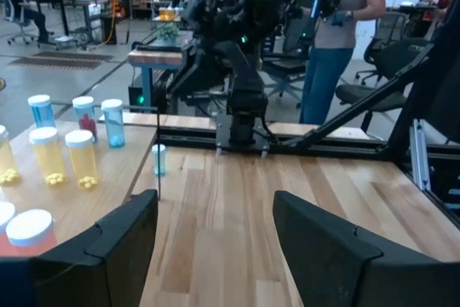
Query: Where along the depth axis is the yellow medicine bottle at (43, 136), counting from the camera?
Result: Approx. 27.9 centimeters.
Query: Depth reading at the white-capped pink bottle at (30, 227)?
Result: Approx. 17.4 centimeters.
Query: How far does the yellow medicine bottle at (43, 136) extend at its longest?
Result: Approx. 6.4 centimeters.
